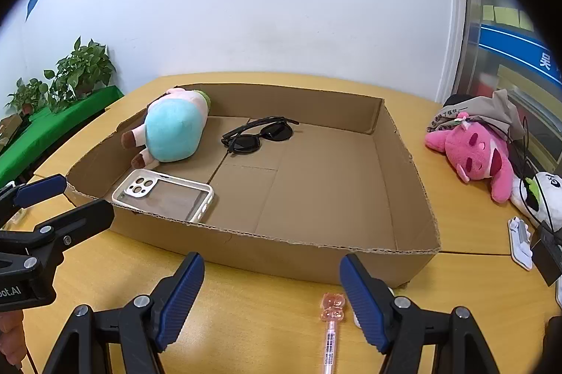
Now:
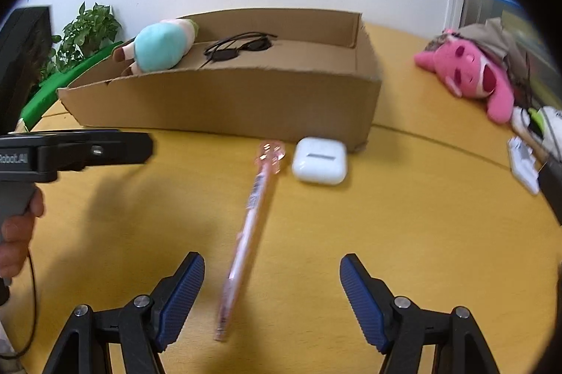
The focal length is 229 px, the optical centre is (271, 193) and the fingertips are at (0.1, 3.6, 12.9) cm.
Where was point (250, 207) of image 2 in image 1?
[327, 363]
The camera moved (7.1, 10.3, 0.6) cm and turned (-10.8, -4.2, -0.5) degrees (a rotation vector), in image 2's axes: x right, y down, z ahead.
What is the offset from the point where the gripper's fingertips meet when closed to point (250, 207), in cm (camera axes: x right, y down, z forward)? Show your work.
In image 1: (327, 363)
Lens distortion: too large to triangulate
Depth ≈ 16.2 cm
Right of the camera = (x − centre x) × depth / focal length = (250 − 271) × 16.2 / 229 = -1.5 cm
Down from the camera = (y − centre y) × depth / focal length = (207 − 193) × 16.2 / 229 = 1.0 cm
From the fingertips = (right, down, depth) − fingertips = (-1.5, 1.0, 16.2) − (0.1, 3.6, 12.9) = (-1.6, -2.6, 3.3) cm
Would the fingertips close on that exact spot? no
